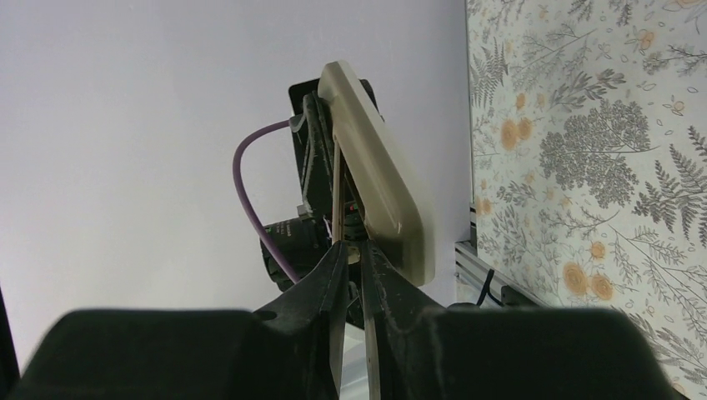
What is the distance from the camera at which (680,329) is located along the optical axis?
0.299 m

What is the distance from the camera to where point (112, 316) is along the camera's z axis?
1.34 inches

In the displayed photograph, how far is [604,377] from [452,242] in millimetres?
783

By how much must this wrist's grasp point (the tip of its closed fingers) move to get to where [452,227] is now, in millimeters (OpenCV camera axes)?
(207, 31, 632)

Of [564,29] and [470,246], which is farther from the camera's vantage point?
[470,246]

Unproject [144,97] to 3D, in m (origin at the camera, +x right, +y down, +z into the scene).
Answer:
(-0.388, -0.196, 0.654)

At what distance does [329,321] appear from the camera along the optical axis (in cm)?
8.3

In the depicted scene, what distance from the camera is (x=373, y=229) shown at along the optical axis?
0.469 feet

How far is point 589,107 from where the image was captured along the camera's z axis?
0.370m

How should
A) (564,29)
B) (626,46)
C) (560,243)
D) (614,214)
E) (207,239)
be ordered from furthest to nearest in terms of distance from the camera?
1. (207,239)
2. (560,243)
3. (564,29)
4. (614,214)
5. (626,46)

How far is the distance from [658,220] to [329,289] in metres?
0.344

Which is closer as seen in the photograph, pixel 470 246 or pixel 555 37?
pixel 555 37

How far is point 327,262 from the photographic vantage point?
11.6 cm

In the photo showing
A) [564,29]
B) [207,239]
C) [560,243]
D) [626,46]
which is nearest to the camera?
[626,46]

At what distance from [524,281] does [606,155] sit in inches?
9.28

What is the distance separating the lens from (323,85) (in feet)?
0.660

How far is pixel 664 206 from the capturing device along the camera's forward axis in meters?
0.302

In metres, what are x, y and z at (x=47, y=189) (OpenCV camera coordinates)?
(-0.571, -0.027, 0.657)

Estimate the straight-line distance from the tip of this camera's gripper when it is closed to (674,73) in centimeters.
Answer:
30.9

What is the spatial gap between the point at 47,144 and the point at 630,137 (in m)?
0.872

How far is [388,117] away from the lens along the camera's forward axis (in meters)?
0.724

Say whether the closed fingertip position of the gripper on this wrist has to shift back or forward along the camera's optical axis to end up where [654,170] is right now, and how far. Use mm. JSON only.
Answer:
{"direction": "forward", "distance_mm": 158}

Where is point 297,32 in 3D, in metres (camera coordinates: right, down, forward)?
(-0.112, -0.323, 0.673)

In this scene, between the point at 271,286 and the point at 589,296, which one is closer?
the point at 589,296

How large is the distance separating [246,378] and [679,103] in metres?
0.372

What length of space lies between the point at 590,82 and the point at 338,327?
38.9 cm

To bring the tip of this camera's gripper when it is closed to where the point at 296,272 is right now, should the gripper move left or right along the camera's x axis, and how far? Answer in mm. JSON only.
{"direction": "left", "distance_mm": 53}
